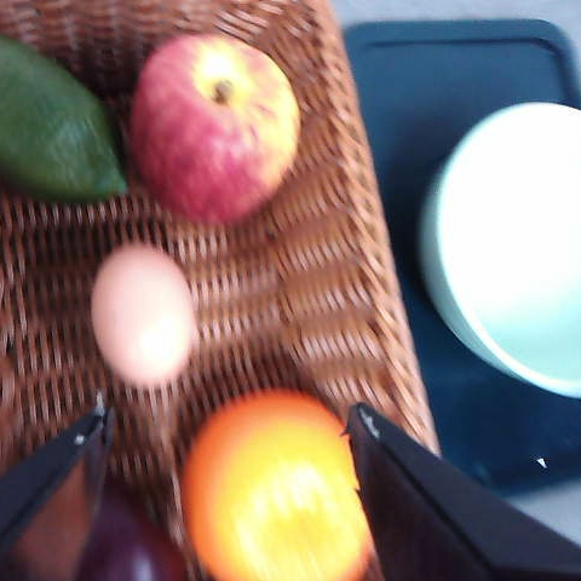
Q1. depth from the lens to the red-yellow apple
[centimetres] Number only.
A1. 20.9

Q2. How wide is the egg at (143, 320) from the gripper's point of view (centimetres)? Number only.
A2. 4.1

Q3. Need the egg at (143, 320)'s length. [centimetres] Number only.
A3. 6.2

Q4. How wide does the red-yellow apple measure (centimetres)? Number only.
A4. 6.6

